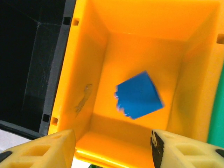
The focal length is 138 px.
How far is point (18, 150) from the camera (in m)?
0.064
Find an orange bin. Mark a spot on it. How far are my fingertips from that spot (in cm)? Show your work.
Where the fingertips would meet: pixel (112, 136), depth ~ 9.3 cm
Orange bin: pixel (188, 87), depth ~ 12.1 cm
Ahead = object depth - fingertip depth = 12.1 - 9.3 = 2.8 cm
Right of the fingertips ~ 6.8 cm
Down from the fingertips ~ -3.2 cm
Straight-line distance = sqrt(ahead**2 + right**2 + down**2) = sqrt(2.8**2 + 6.8**2 + (-3.2)**2) = 8.0 cm
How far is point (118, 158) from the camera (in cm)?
14.5
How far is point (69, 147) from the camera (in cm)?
8.2
